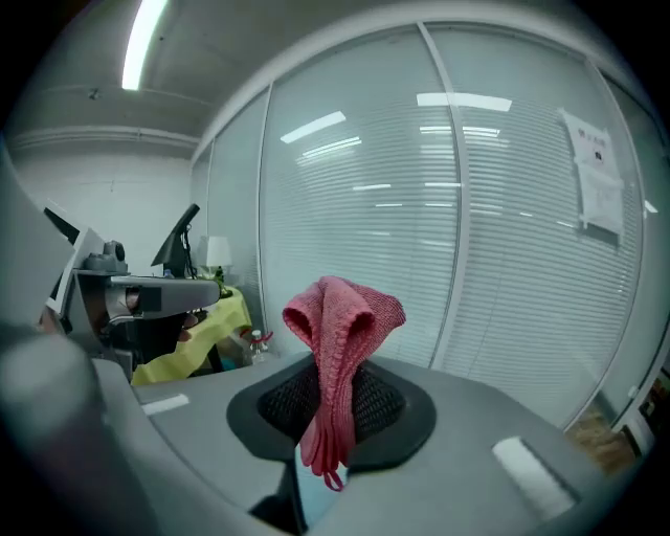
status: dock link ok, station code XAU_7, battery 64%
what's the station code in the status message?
the station code is XAU_7.
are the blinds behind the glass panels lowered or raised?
lowered
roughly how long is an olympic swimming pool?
50 metres
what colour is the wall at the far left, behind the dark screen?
white
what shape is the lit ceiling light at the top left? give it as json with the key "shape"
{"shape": "long thin strip"}
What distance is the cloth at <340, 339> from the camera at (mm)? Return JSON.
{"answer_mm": 72}
